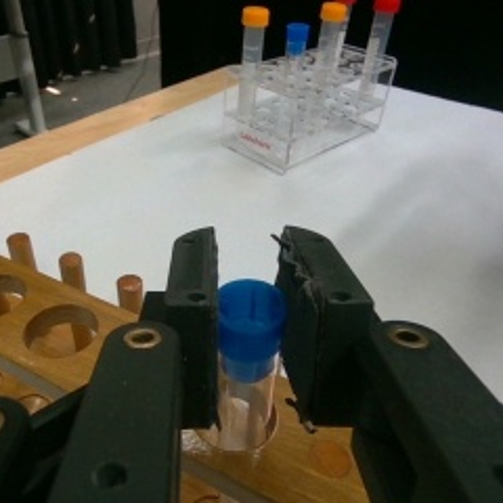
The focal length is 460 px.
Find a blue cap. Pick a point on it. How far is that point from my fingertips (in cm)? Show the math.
Where the fingertips would meet: pixel (244, 282), depth ≈ 11.4 cm
Blue cap: pixel (250, 298), depth ≈ 9.0 cm
Ahead = object depth − fingertip depth = 9.0 − 11.4 = -2.4 cm
Right of the fingertips ≈ -0.1 cm
Down from the fingertips ≈ 0.2 cm
Total distance = √(ahead² + right² + down²) = √((-2.4)² + (-0.1)² + 0.2²) = 2.4 cm
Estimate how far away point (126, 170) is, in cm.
40.1
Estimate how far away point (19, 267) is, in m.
0.17
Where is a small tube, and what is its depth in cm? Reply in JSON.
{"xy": [256, 26], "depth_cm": 37.0}
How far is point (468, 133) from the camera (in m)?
0.48
